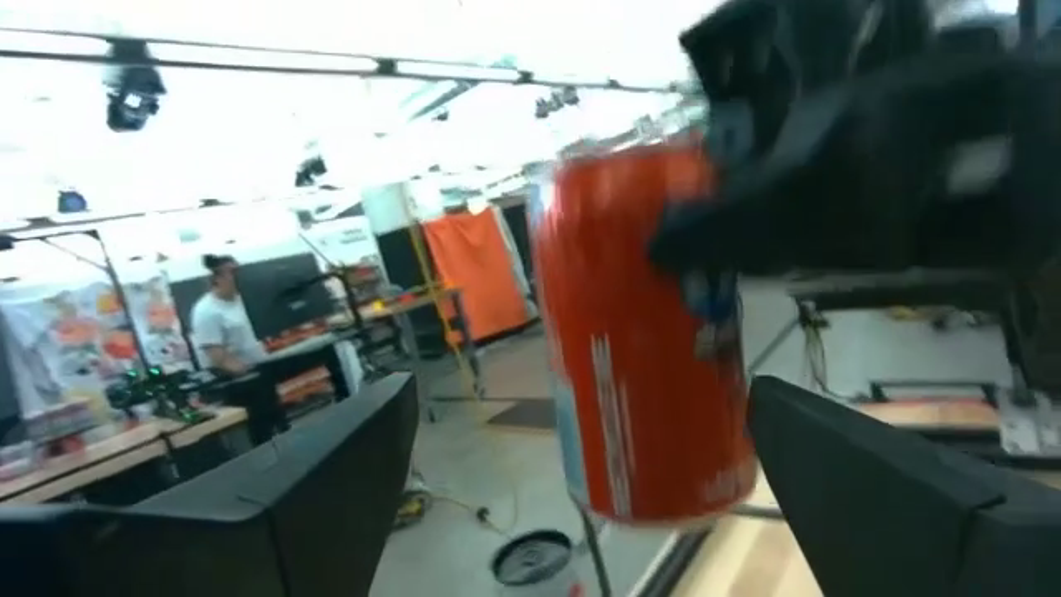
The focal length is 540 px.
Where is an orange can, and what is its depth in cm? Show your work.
Location: (660, 466)
Opposite edges: (617, 154), (670, 525)
Apparent size = sqrt((670 - 617)^2 + (525 - 154)^2) = 375 px
True size: about 11.4 cm
Depth = focal length * true size / apparent size = 540 * 11.4 / 375 = 16.4 cm
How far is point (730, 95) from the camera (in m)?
0.23
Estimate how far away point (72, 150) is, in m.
3.88
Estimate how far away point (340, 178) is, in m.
5.19
